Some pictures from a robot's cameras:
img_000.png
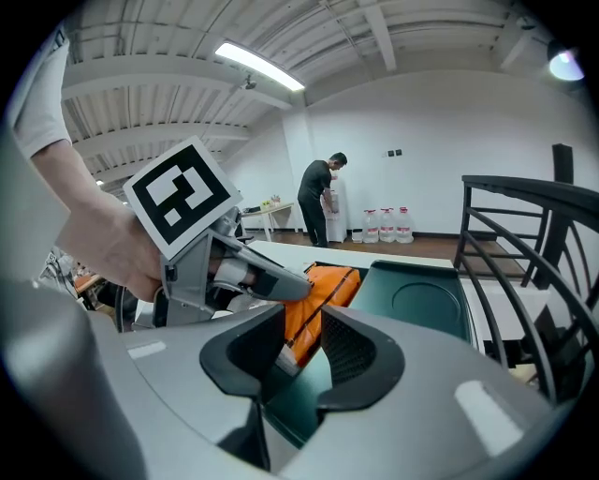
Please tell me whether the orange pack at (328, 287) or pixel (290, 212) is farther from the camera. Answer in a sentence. Pixel (290, 212) is the farther one.
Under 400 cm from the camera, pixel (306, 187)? yes
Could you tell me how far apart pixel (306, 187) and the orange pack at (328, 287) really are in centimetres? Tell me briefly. Close to 184 cm.
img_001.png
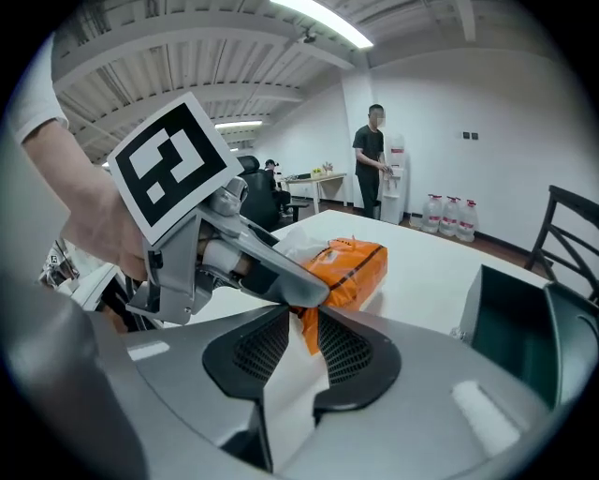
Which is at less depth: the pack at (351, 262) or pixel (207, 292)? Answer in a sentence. I'd say pixel (207, 292).
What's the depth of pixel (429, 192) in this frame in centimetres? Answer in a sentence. Its depth is about 158 cm.
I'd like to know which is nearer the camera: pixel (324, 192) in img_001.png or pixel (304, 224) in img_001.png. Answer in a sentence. Pixel (304, 224) in img_001.png is closer to the camera.
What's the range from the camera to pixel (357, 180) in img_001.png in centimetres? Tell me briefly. Maybe 235 cm.
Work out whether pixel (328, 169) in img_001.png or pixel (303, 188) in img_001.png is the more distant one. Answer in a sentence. That would be pixel (303, 188) in img_001.png.
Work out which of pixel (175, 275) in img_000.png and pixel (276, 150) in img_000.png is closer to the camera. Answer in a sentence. That would be pixel (175, 275) in img_000.png.
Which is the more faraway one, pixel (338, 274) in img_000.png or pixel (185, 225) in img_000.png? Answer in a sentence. Pixel (338, 274) in img_000.png is the farther one.
